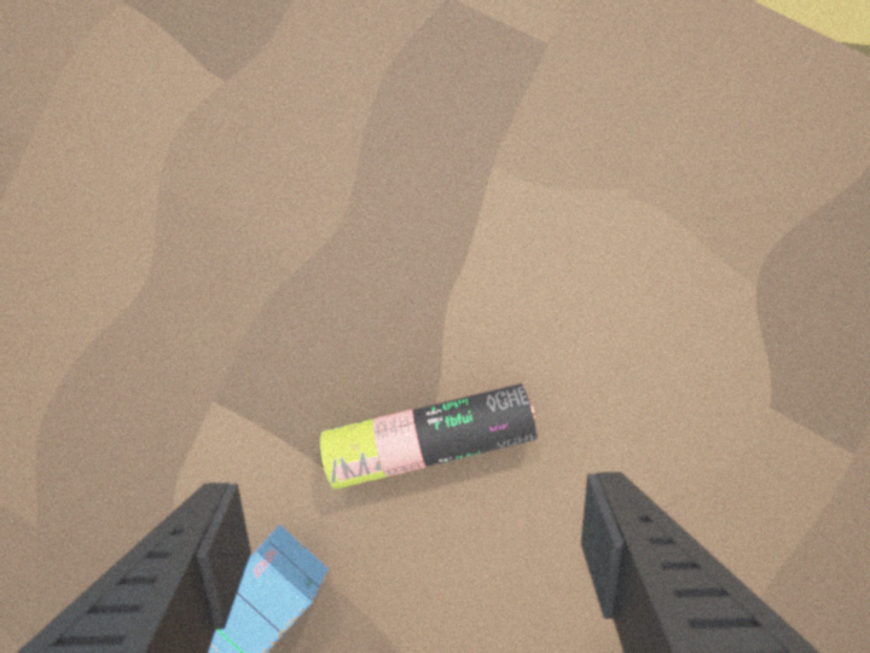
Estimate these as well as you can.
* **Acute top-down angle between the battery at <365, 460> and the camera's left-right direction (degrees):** 14
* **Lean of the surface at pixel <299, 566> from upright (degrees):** 0
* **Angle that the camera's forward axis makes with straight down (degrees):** 1
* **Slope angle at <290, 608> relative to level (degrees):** 0
